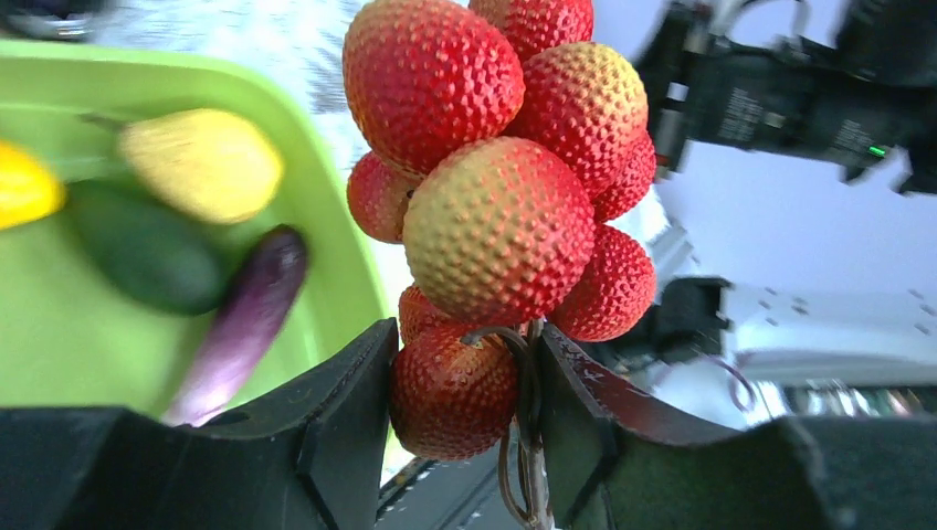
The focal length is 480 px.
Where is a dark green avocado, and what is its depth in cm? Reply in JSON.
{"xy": [150, 248], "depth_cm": 25.9}
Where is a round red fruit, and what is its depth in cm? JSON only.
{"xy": [431, 63], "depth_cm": 9.1}
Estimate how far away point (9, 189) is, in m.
0.237
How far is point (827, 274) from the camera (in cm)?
70.3
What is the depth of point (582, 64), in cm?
10.1
